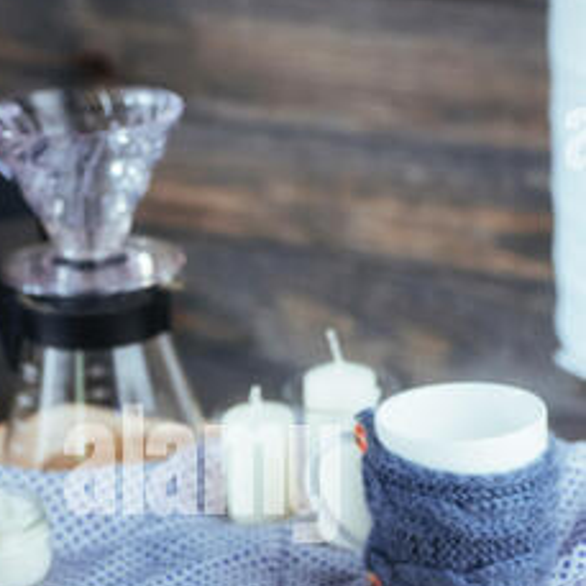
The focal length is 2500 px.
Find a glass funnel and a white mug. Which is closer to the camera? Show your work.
Glass funnel: pixel (83, 182), depth ≈ 138.9 cm
White mug: pixel (438, 446), depth ≈ 119.5 cm
Compare the depths: 119.5 < 138.9
Closer: white mug
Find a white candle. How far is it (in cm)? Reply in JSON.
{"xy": [336, 441], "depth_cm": 128.5}
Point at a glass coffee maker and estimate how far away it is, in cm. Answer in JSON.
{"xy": [80, 280], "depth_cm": 137.2}
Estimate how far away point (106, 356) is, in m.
1.365
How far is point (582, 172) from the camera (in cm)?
155.4
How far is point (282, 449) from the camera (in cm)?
133.6
